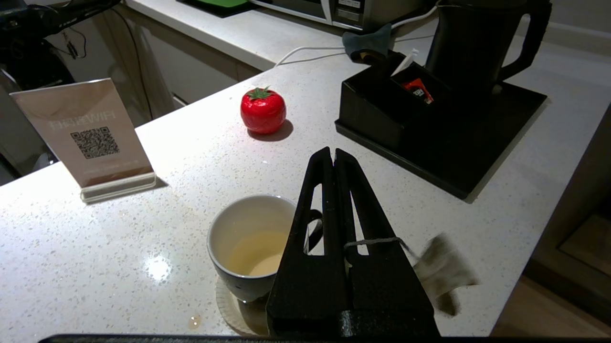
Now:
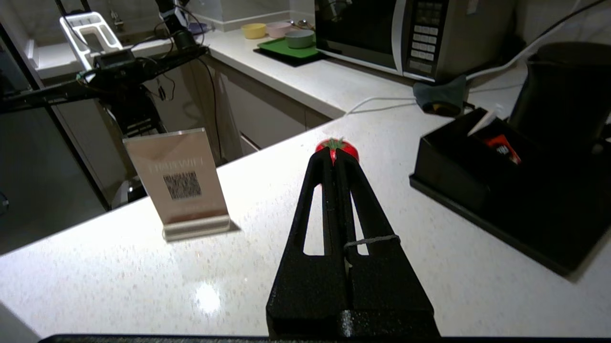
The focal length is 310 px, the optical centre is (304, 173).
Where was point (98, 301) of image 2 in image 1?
[10, 271]
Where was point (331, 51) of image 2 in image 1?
[260, 1]
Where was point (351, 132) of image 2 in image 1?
[280, 83]
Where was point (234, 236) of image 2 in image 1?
[160, 191]
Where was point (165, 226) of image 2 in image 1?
[83, 189]
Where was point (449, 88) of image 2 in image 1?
[375, 37]
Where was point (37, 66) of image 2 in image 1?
out of view
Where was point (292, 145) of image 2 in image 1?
[221, 98]
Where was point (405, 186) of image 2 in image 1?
[332, 132]
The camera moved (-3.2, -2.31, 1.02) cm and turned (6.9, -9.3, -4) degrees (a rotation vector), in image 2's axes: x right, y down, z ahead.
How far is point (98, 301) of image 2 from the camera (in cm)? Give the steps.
Same point in image 1: (10, 271)
Lens distortion: small
Without the rotation = (10, 271) rotated by (-6.9, 9.3, 4) degrees = (78, 281)
Disparity in x = 78 - 98 = -20 px
Pixels from centre = 78 - 304 = -226 px
Depth = (focal length * move right - pixels from centre * move ahead) / disparity = (310 * (-3.2) - (-226) * 1.02) / (-20) = (-992 - (-230.52)) / (-20) = -761.48 / (-20) = 38.1 cm
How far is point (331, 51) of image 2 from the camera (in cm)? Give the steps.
Same point in image 1: (260, 1)
Lens distortion: small
Without the rotation = (260, 1) rotated by (-6.9, 9.3, 4) degrees = (322, 47)
Disparity in x = 322 - 331 = -9 px, too small to triangulate
Estimated depth ≈ 100.1 cm
